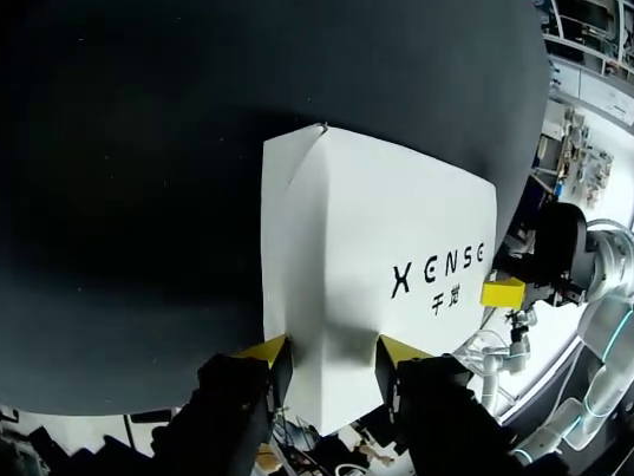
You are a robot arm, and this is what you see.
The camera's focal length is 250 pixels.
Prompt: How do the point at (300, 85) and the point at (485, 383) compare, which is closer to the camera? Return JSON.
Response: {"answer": "point at (300, 85)"}

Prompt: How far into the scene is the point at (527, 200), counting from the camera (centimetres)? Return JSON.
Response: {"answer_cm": 290.5}

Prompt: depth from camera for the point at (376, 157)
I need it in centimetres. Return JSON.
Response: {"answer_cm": 9.4}

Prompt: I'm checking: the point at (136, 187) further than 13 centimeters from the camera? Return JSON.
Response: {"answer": false}

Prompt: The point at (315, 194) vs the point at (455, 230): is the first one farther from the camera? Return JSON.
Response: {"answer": false}

